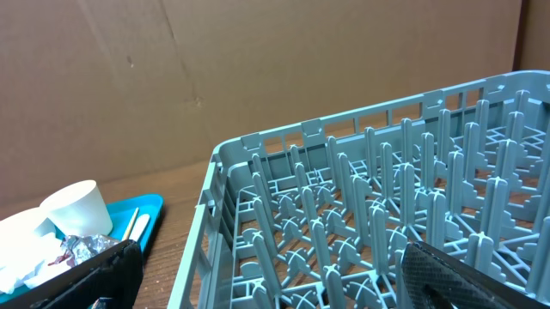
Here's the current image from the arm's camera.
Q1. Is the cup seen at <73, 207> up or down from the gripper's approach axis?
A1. down

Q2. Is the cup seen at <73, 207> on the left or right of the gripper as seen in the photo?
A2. left

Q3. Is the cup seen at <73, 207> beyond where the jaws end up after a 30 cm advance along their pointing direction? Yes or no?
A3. no

